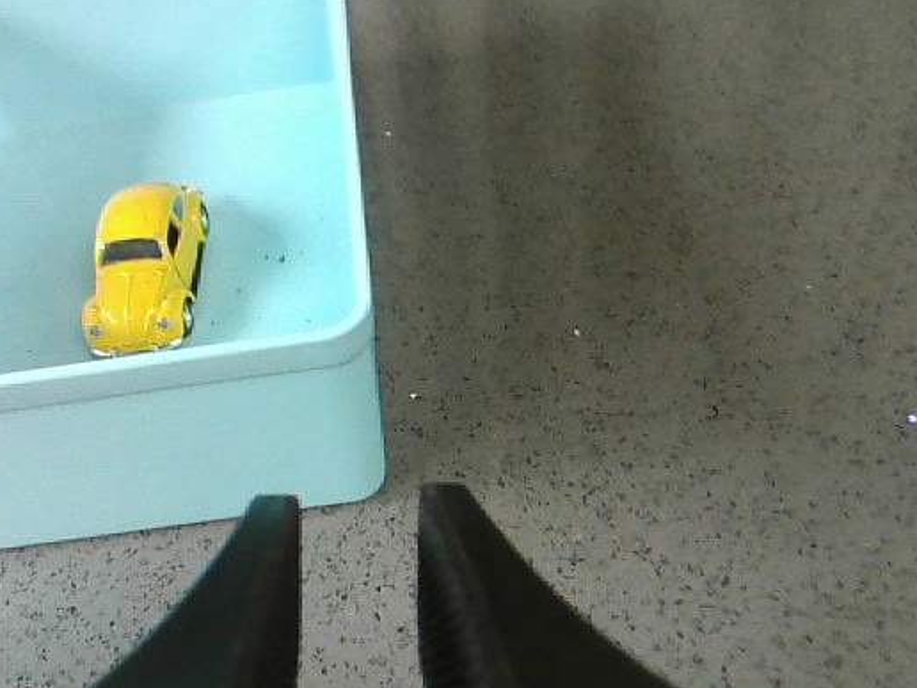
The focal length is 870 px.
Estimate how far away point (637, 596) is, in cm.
29.1
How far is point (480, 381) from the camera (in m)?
0.364
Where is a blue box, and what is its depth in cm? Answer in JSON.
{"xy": [43, 82], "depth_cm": 52.6}
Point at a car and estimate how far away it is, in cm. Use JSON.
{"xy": [153, 228], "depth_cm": 40.0}
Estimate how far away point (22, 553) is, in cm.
33.7
